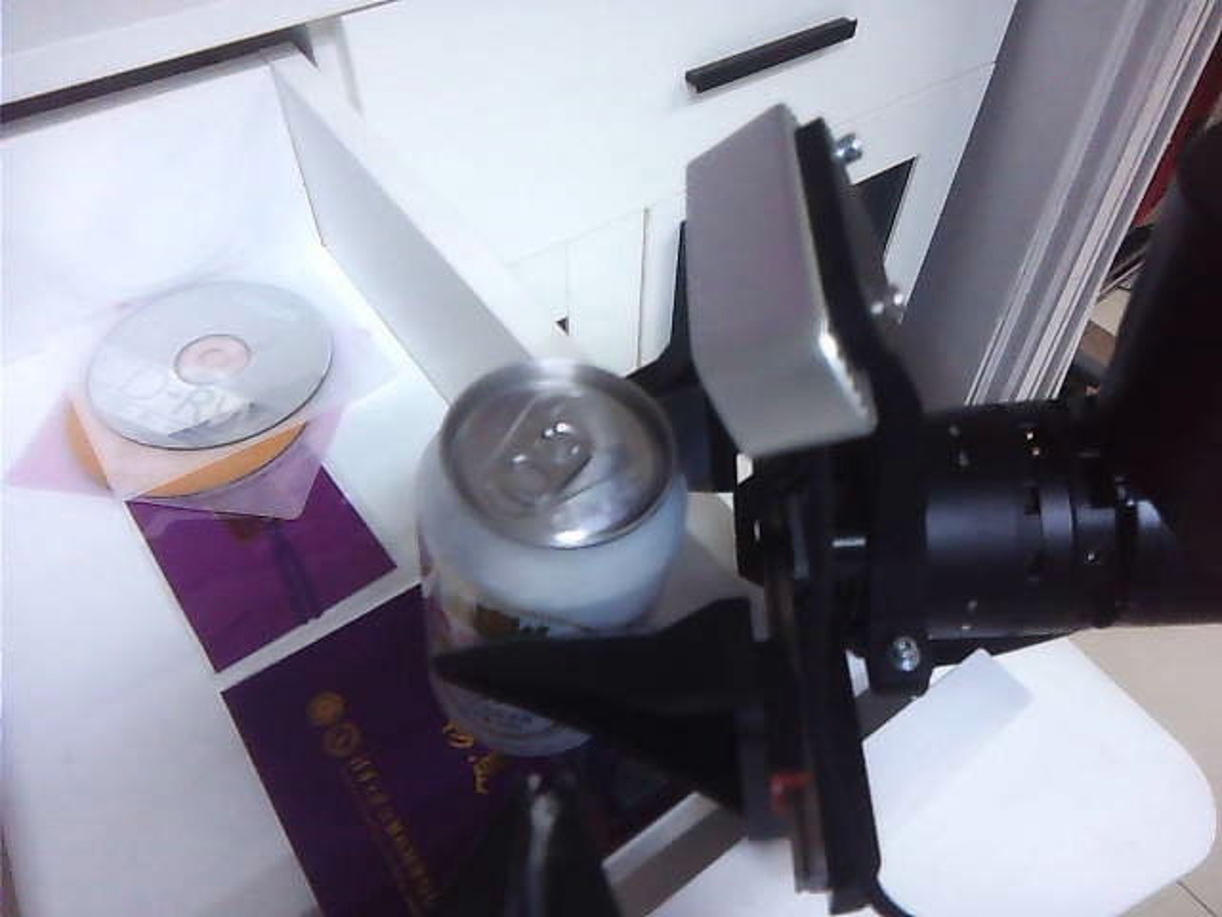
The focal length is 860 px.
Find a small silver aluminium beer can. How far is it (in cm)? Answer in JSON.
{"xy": [548, 482], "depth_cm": 19.1}
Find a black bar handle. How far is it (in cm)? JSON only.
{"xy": [795, 46], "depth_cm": 62.2}
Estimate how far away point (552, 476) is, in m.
0.192
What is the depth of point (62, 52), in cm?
36.4
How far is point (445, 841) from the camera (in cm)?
31.7
